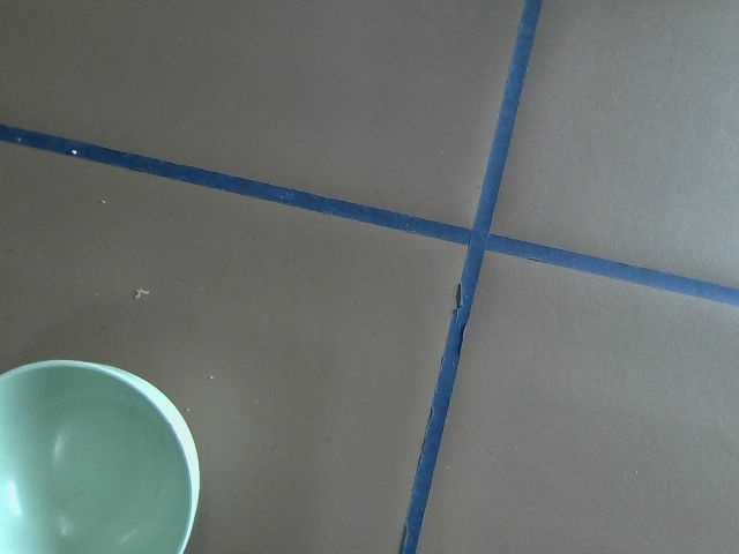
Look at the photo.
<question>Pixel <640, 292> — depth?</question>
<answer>~32.2 cm.</answer>
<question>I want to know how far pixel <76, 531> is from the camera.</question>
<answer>~31.1 cm.</answer>
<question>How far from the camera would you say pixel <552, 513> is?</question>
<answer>~32.1 cm.</answer>
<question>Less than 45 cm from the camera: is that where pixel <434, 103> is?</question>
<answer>Yes.</answer>
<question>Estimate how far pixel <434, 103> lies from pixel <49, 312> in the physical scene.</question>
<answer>~26.6 cm.</answer>
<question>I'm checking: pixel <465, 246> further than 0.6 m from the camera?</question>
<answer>No.</answer>
